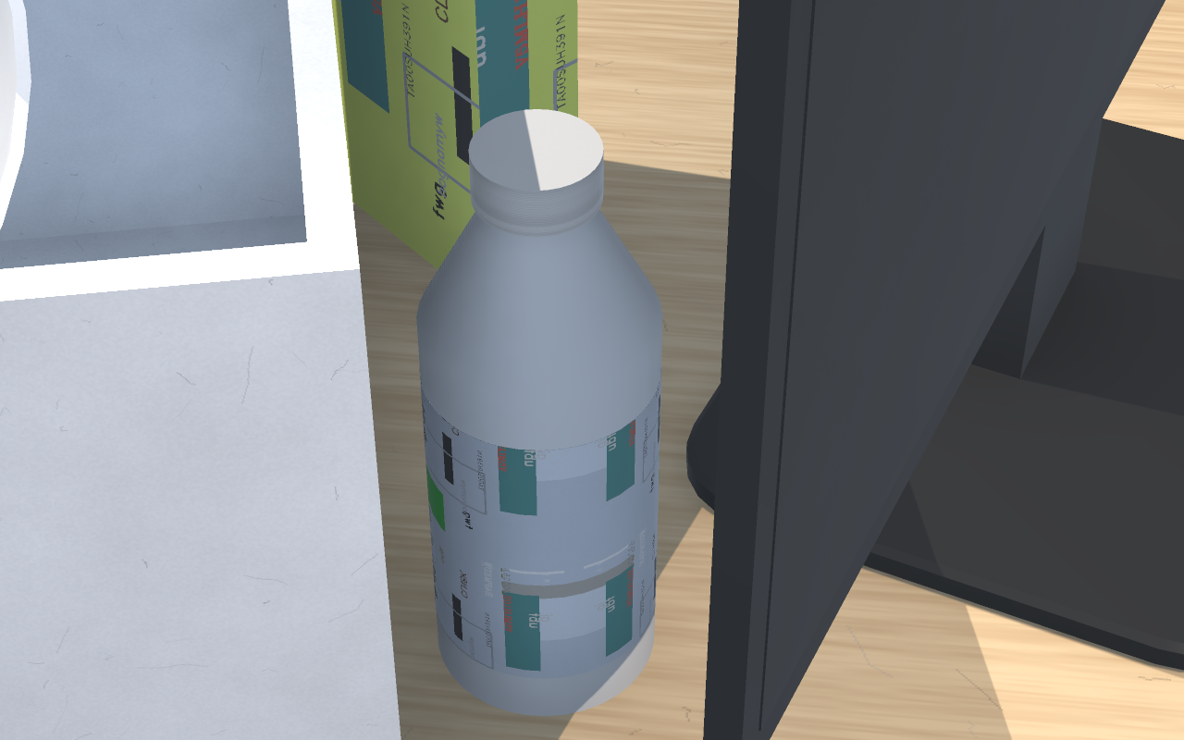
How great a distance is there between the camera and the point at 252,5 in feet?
2.31

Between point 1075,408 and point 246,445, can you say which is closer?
point 246,445

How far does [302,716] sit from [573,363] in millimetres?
106

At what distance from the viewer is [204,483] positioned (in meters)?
0.43

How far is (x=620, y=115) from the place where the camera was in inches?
31.67

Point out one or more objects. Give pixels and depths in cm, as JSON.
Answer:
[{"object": "bottle", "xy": [541, 428], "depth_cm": 54.1}]

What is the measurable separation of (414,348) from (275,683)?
0.841ft

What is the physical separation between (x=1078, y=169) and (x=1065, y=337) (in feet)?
0.18

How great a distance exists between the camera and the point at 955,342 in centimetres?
52.7

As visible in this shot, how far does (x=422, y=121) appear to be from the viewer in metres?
0.71

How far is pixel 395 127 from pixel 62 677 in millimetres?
298

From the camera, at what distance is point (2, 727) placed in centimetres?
46.7

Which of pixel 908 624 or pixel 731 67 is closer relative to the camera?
pixel 908 624

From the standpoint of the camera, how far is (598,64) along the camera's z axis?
827 millimetres

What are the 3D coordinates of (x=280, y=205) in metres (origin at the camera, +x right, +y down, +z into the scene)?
(-0.100, -0.053, 0.756)

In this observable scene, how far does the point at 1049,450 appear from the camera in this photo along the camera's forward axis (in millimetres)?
669

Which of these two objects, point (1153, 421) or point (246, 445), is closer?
point (246, 445)

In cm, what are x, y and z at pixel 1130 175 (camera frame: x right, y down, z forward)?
(17.5, -6.3, 76.3)
